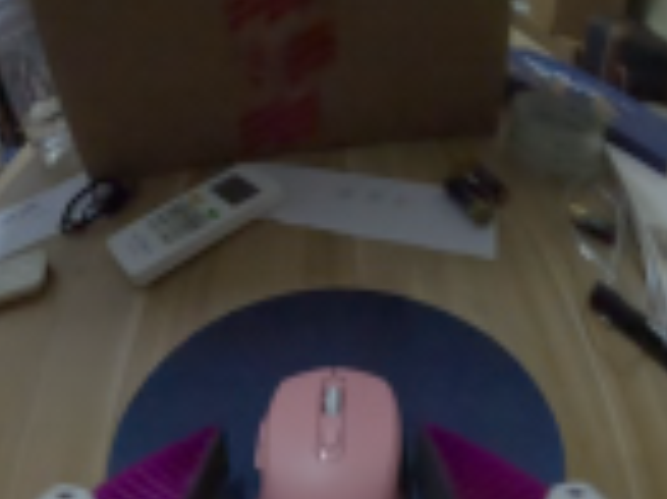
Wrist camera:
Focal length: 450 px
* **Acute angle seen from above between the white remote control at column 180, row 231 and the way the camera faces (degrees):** 49
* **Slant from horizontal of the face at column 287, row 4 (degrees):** 89
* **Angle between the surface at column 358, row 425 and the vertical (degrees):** 73
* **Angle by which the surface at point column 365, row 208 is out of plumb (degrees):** 89
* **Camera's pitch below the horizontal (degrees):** 42
